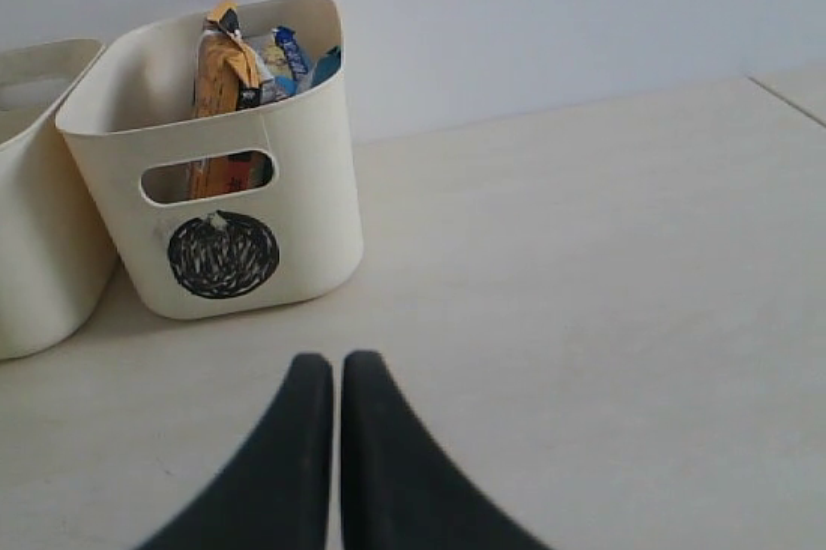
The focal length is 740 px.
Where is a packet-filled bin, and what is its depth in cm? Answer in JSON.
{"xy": [274, 244], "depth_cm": 45.8}
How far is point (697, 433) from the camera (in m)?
0.348
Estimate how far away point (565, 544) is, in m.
0.311
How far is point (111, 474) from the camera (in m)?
0.390
